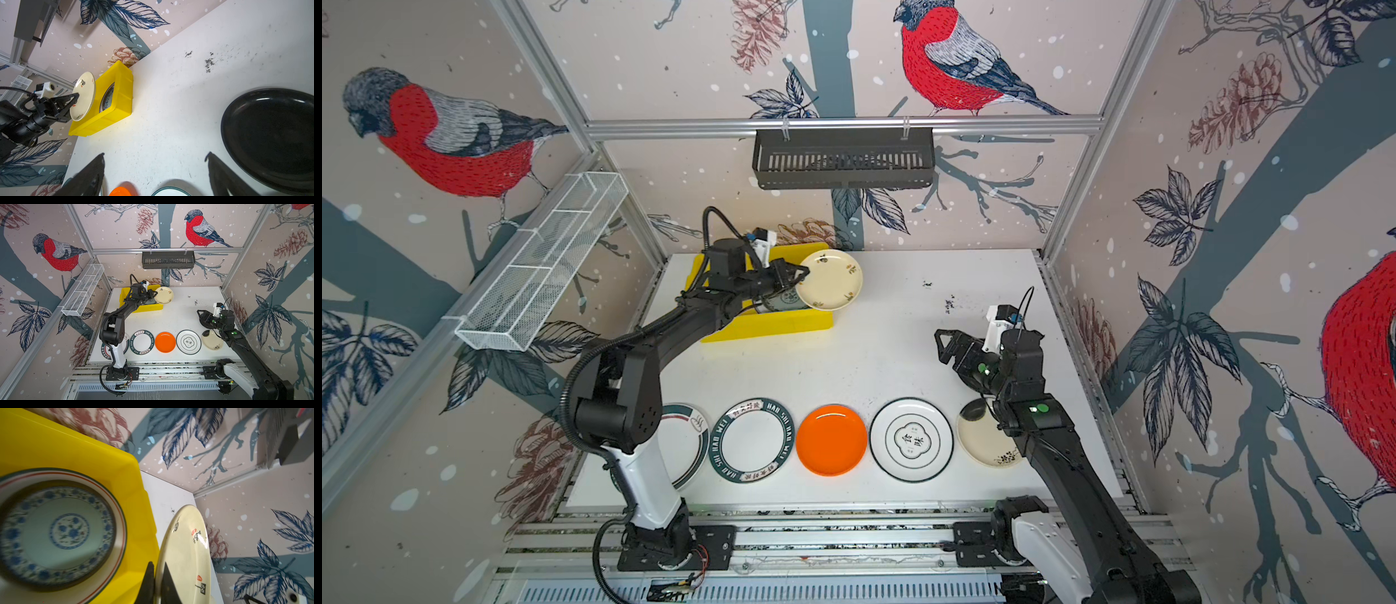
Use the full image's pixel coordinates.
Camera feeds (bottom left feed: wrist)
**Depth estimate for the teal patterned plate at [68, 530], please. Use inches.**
7.0 inches

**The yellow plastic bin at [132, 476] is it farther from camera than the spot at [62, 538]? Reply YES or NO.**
YES

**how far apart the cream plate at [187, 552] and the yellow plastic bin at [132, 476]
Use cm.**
17.6 centimetres

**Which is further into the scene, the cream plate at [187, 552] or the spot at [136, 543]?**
the spot at [136, 543]

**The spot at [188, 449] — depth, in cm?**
40.8 centimetres

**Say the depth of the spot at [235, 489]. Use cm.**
68.5 centimetres

